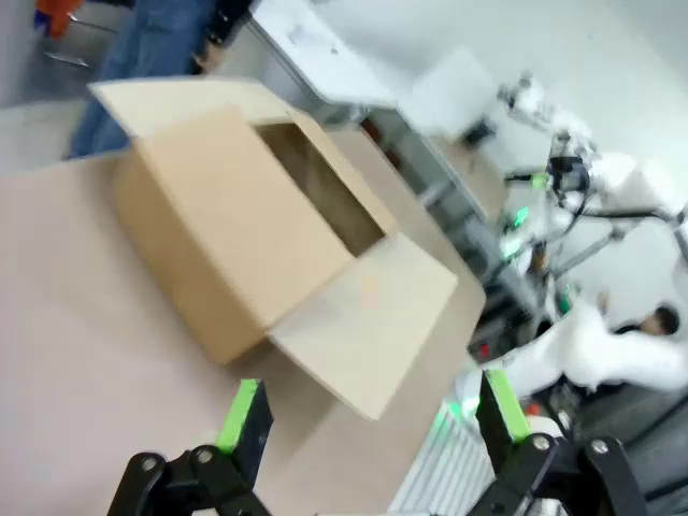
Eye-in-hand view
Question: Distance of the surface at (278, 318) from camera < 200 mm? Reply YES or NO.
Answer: NO.

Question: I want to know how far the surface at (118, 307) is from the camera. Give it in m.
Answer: ~0.349 m.

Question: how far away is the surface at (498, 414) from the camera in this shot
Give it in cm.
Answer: ~10.9 cm.

